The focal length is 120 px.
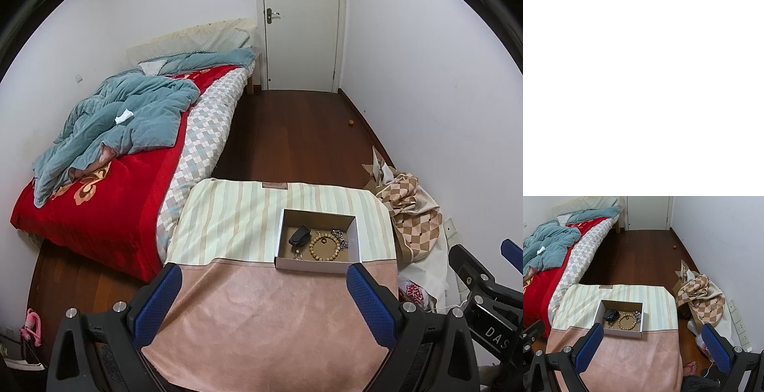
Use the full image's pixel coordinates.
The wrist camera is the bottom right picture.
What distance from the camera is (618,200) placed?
1.555 m

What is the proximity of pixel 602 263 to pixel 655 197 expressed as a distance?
62.44 inches

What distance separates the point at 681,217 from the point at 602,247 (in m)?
1.381

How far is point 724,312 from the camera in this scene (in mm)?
724

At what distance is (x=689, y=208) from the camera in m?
1.171

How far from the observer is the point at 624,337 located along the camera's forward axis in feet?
1.442

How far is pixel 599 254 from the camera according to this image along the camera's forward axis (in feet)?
5.323

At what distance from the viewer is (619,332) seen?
1.321 feet

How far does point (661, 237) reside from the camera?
6.451 ft

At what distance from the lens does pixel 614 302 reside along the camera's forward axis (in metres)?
0.470

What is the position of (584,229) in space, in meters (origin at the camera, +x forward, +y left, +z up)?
(1.117, 0.712, 0.752)

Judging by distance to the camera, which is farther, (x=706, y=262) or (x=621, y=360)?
(x=706, y=262)

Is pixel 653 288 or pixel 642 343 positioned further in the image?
pixel 653 288

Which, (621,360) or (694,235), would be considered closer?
(621,360)

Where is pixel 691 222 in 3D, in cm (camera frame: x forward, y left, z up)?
(123.8, -60.8, 92.8)

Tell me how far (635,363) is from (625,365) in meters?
0.038

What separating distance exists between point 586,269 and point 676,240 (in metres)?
1.723

